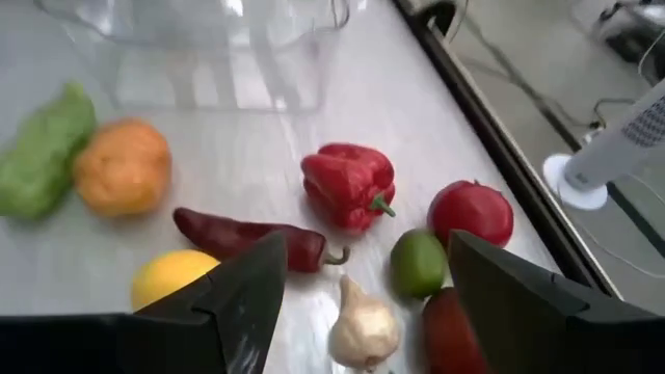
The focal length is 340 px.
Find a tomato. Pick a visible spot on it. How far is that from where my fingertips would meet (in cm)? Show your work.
Where the fingertips would meet: at (366, 245), depth ≈ 10.9 cm
Tomato: at (472, 212), depth ≈ 28.3 cm
Ahead = object depth - fingertip depth = 28.3 - 10.9 = 17.4 cm
Right of the fingertips ≈ 10.6 cm
Down from the fingertips ≈ 0.2 cm
Straight-line distance = √(ahead² + right² + down²) = √(17.4² + 10.6² + 0.2²) = 20.4 cm
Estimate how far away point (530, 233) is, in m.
0.349
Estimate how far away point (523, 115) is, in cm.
172.5
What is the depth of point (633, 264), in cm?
127.5
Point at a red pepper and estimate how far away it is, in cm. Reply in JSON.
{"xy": [348, 186], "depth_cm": 28.5}
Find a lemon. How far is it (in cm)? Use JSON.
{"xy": [170, 275], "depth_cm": 23.4}
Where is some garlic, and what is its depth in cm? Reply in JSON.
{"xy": [363, 327], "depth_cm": 25.0}
